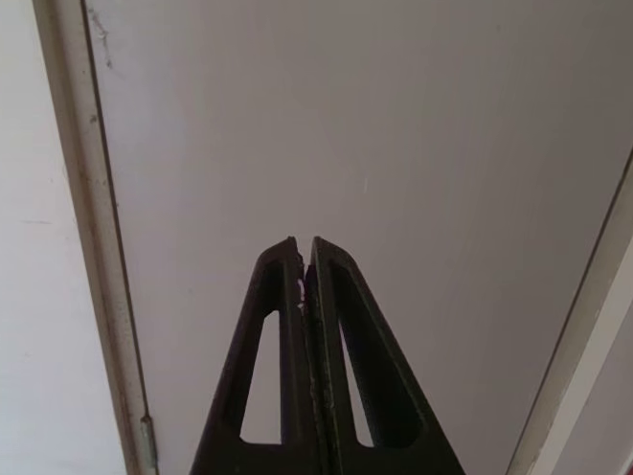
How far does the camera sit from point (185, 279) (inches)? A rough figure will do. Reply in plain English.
From where the picture was taken, point (185, 279) is about 28 inches away.
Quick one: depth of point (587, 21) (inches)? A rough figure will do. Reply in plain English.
The distance between the lens and point (587, 21) is 22 inches.
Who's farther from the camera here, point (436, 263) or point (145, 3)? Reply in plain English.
Measured from the camera, the farther of point (436, 263) and point (145, 3) is point (436, 263).
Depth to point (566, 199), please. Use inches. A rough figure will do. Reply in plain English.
The camera is separated from point (566, 199) by 26 inches.
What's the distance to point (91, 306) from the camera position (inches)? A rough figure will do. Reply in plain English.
The depth of point (91, 306) is 27 inches.
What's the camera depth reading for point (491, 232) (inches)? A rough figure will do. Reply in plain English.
Point (491, 232) appears at a camera distance of 27 inches.
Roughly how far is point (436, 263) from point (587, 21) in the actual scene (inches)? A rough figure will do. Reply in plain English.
The distance of point (436, 263) from point (587, 21) is about 10 inches.
